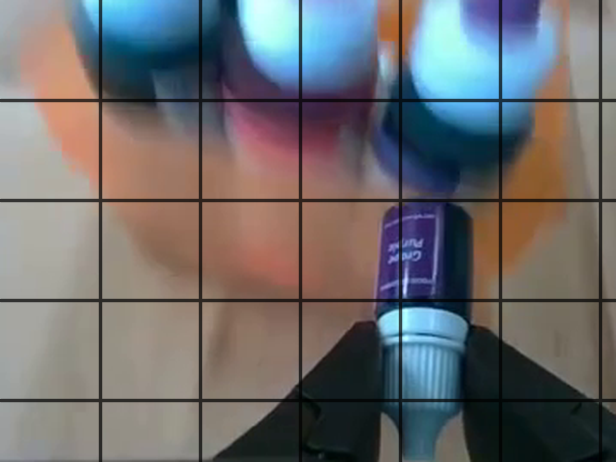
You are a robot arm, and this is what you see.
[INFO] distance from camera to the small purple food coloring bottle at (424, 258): 9.8 centimetres
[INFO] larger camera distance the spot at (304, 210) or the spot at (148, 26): the spot at (304, 210)
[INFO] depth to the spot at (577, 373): 16.9 centimetres
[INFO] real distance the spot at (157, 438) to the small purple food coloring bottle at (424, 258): 9.4 centimetres
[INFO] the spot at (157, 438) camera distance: 15.0 centimetres
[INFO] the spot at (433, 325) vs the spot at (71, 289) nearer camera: the spot at (433, 325)
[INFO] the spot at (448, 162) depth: 11.7 centimetres
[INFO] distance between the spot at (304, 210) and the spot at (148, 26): 5.6 centimetres
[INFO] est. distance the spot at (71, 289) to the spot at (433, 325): 12.2 centimetres
